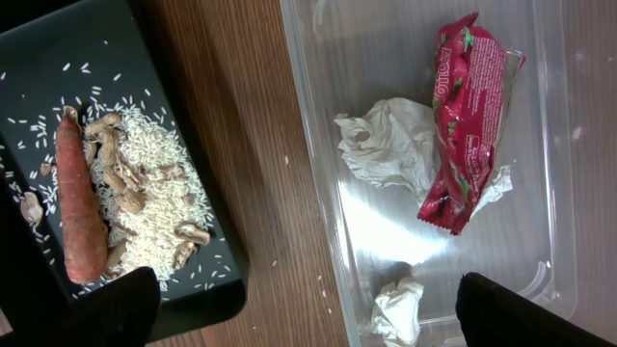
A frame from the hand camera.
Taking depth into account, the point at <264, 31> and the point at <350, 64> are 2.7 inches apart.
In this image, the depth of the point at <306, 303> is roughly 10.8 inches.
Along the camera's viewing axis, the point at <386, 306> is 9.4 inches out.
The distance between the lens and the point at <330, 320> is 10.9 inches.
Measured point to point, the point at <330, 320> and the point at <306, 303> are 1.1 inches apart.
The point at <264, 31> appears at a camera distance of 9.2 inches.
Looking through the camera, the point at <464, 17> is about 8.5 inches away.
